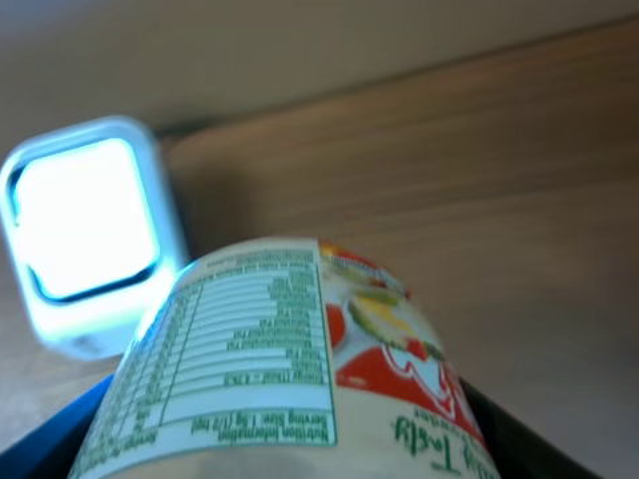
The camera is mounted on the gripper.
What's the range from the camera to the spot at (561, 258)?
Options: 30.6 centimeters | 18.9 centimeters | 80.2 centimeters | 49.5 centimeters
30.6 centimeters
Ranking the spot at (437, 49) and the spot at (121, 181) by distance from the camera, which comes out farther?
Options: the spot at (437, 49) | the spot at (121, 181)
the spot at (437, 49)
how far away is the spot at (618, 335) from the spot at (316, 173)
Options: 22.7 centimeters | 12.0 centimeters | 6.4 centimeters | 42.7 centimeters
22.7 centimeters
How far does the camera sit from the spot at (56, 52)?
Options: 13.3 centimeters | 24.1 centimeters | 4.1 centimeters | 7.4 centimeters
24.1 centimeters
